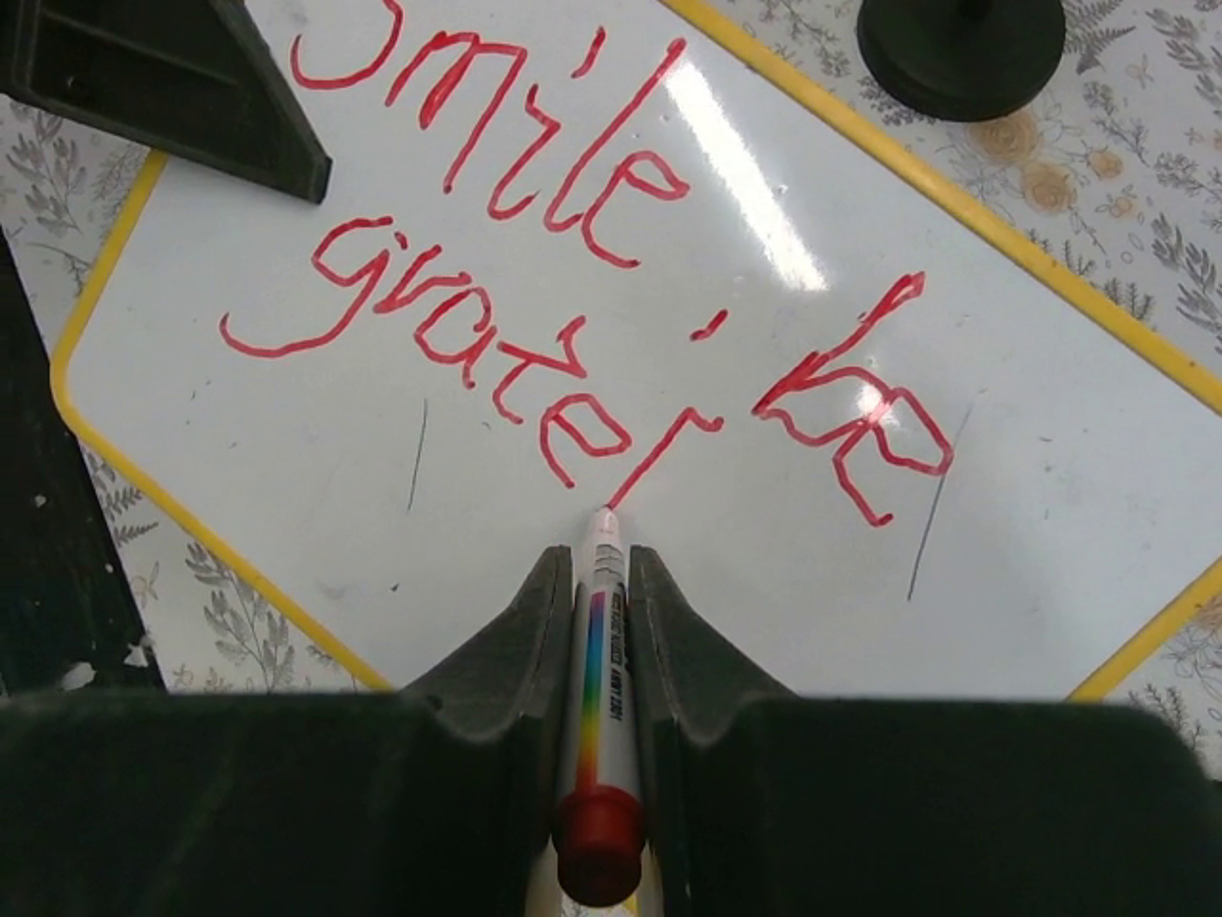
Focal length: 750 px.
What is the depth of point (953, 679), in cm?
19.0
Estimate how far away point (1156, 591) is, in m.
0.176
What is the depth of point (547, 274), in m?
0.200
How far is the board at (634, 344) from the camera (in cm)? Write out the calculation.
Real span: about 30.9 cm
Edges: (68, 332), (1181, 357)
Span in pixels = sqrt((1181 - 68)^2 + (357 - 332)^2) = 1113 px
Distance = focal length * real span / span in pixels = 750 * 30.9 / 1113 = 20.8 cm
